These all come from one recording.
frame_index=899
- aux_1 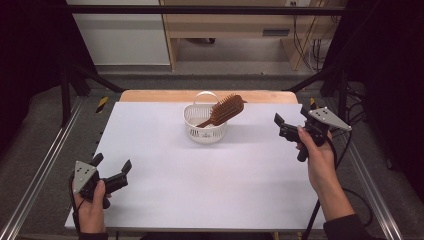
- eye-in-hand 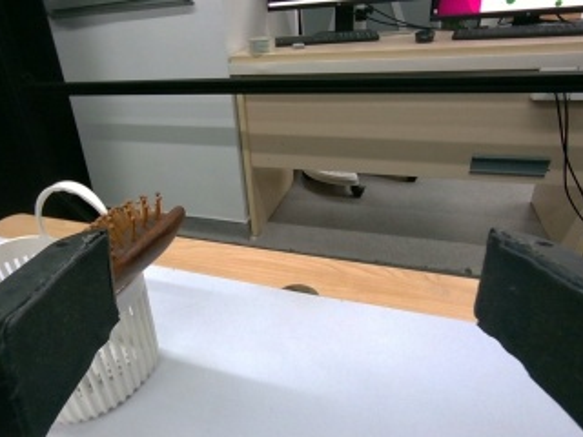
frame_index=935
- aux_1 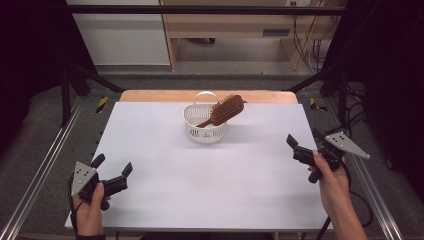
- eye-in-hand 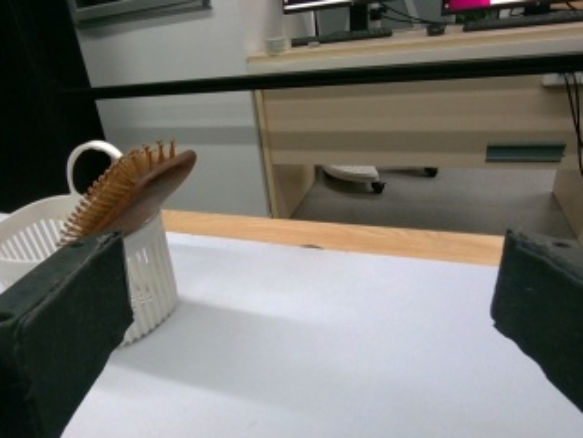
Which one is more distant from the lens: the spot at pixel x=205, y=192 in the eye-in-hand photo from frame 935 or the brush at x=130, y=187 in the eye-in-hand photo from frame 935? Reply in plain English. The spot at pixel x=205, y=192 in the eye-in-hand photo from frame 935 is further away.
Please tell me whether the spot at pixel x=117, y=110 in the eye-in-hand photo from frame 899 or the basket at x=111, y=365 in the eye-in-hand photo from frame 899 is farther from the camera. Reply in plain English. The spot at pixel x=117, y=110 in the eye-in-hand photo from frame 899, I'd say.
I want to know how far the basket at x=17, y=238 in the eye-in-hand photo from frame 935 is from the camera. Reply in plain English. Close to 0.37 metres.
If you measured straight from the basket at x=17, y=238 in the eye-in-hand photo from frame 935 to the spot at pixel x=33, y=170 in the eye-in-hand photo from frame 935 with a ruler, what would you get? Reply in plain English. 1.38 metres
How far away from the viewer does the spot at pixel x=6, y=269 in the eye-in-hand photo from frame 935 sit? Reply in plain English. It's about 0.29 metres away.
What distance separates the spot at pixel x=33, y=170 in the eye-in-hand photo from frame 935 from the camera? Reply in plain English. That's 1.50 metres.
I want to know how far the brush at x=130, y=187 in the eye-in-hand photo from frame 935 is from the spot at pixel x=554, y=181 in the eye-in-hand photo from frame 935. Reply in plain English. It comes to 1.98 metres.
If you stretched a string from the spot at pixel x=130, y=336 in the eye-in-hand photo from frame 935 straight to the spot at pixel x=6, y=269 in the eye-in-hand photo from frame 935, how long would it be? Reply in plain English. It comes to 0.11 metres.
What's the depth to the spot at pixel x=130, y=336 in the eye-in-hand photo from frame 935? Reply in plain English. Looks like 0.33 metres.
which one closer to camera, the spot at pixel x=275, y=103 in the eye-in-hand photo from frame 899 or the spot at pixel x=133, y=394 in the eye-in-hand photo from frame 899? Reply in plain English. The spot at pixel x=133, y=394 in the eye-in-hand photo from frame 899 is nearer the lens.
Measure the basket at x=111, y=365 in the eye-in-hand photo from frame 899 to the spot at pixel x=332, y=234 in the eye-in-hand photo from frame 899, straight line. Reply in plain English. Around 1.42 metres.
